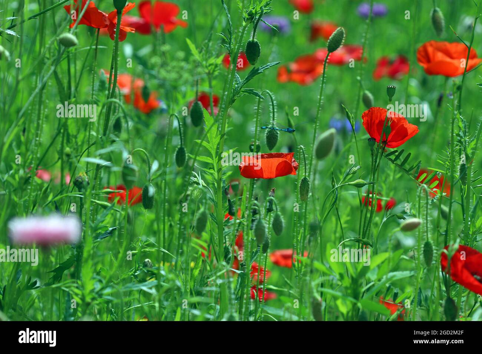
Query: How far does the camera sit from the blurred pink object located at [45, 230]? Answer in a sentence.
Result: The estimated depth of the blurred pink object located at [45, 230] from the camera is 713 millimeters.
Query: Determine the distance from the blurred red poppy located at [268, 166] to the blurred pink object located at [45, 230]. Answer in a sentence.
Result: The estimated distance from the blurred pink object located at [45, 230] to the blurred red poppy located at [268, 166] is 245 millimeters.
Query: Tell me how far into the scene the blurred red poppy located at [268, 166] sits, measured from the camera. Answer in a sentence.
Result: The picture puts the blurred red poppy located at [268, 166] at a depth of 863 millimeters.
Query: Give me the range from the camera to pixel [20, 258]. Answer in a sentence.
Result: Relative to the camera, pixel [20, 258] sits at a depth of 827 millimeters.
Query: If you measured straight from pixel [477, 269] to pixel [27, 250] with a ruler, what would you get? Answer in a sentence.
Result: A straight line from pixel [477, 269] to pixel [27, 250] would be 417 millimeters long.
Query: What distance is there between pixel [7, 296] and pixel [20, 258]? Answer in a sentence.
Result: The distance separating pixel [7, 296] and pixel [20, 258] is roughly 42 millimeters.
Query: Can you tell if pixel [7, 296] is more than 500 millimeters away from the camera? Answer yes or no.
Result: Yes
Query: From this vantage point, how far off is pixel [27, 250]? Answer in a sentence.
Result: Along the camera's viewing axis, pixel [27, 250] is 820 millimeters out.
